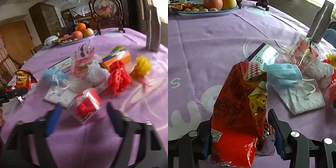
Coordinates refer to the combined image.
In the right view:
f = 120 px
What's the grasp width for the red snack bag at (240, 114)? 0.044 meters
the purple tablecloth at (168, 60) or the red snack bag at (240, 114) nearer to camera the red snack bag
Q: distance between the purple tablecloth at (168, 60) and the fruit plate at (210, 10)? 0.295 meters
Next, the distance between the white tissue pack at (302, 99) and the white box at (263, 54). 0.113 meters
